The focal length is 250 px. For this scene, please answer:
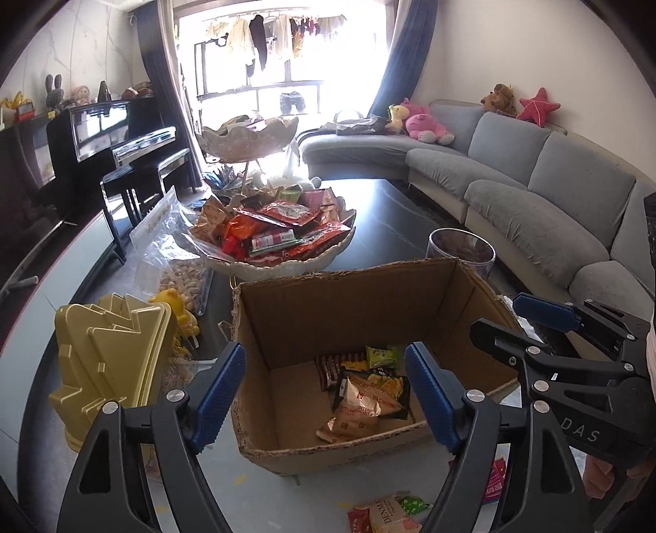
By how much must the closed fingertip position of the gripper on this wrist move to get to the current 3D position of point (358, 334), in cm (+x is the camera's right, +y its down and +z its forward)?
(4.0, 3.0, 15.8)

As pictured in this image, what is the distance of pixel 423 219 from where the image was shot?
2.158 ft

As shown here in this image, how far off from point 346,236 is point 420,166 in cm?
137.1

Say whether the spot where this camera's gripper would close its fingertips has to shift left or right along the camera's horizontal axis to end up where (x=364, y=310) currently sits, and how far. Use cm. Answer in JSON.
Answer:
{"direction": "right", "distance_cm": 4.2}

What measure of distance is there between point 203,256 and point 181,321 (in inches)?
4.17

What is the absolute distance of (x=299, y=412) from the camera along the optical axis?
0.851 feet

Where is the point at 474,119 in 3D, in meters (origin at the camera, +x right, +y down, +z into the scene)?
(1.235, -1.317, 1.499)

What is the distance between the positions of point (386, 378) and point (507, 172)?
172.9 centimetres

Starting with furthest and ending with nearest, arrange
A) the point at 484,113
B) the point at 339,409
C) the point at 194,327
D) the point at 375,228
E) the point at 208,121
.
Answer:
the point at 208,121 > the point at 484,113 > the point at 375,228 > the point at 194,327 > the point at 339,409

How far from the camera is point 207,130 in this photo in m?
0.322

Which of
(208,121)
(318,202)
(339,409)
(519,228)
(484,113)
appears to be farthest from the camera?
(208,121)

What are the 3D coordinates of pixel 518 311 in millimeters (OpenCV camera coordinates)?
(148, 25, 150)

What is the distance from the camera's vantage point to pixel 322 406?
0.870ft

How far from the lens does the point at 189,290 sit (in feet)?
1.278

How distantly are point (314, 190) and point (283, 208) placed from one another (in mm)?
77

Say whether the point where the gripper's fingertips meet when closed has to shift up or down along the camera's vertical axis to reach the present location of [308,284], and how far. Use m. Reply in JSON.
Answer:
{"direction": "up", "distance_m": 0.030}

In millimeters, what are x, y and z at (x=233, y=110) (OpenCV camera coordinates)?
(-1399, -2599, 3072)

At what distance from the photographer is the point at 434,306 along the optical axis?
285 millimetres

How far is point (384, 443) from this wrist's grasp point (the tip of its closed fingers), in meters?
0.079

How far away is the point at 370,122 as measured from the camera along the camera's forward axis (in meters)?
1.794

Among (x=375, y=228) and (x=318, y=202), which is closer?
(x=318, y=202)

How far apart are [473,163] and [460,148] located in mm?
523

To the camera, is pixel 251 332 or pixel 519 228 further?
pixel 519 228

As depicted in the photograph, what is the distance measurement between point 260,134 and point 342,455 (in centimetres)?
41.1

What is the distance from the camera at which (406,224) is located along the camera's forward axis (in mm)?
635

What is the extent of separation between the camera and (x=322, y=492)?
7.54 inches

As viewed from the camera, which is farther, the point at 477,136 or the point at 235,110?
the point at 235,110
